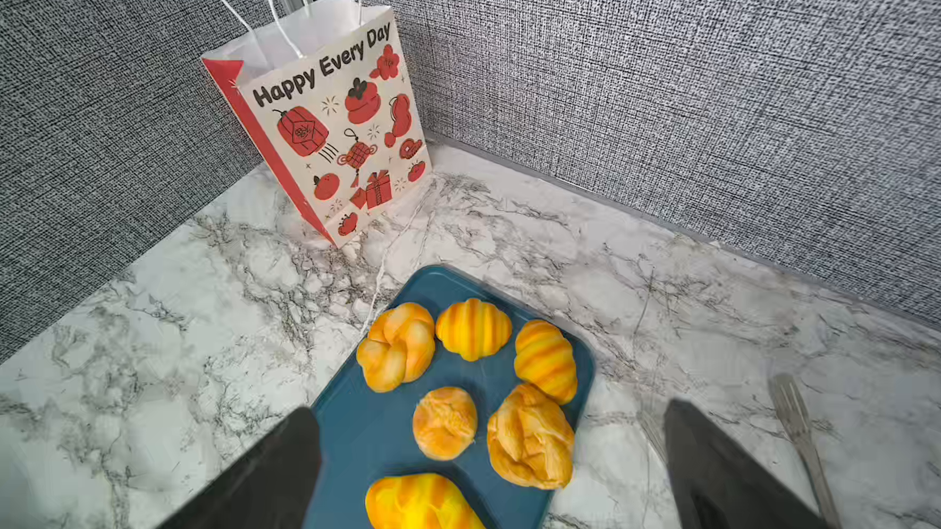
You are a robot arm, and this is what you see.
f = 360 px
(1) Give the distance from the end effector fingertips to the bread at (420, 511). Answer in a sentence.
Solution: It measures 30.2 centimetres.
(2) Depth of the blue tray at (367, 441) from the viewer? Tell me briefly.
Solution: Estimated at 39.5 centimetres.
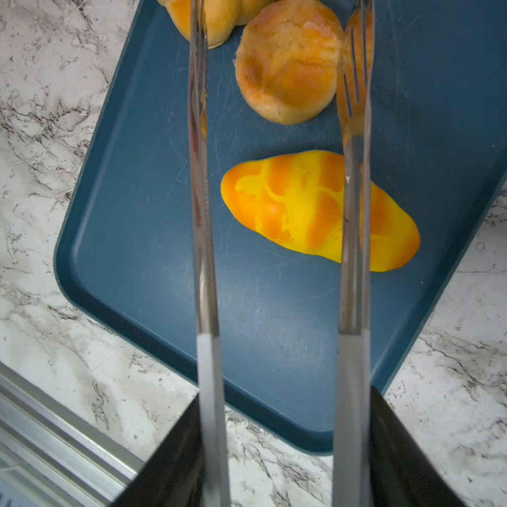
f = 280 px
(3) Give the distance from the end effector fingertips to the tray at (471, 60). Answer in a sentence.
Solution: It measures 21.6 centimetres.
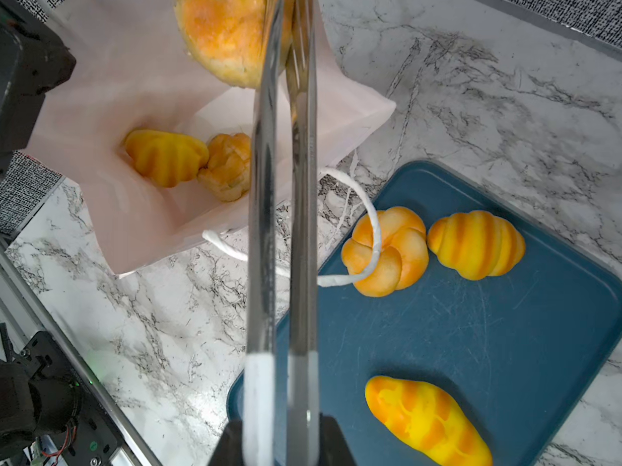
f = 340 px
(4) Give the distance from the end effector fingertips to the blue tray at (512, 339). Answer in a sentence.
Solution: It measures 36.5 centimetres.
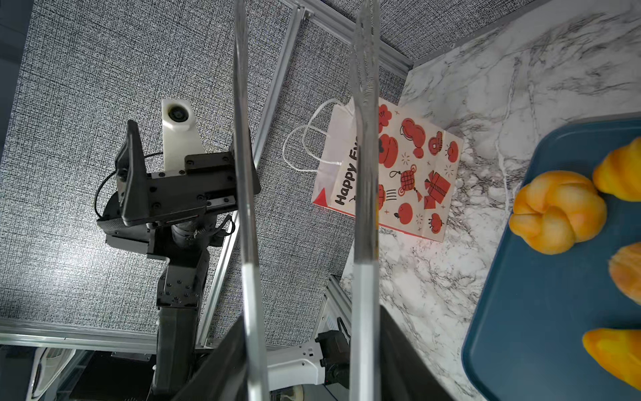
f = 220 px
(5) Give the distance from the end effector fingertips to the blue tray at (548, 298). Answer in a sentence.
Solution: It measures 37.3 centimetres.
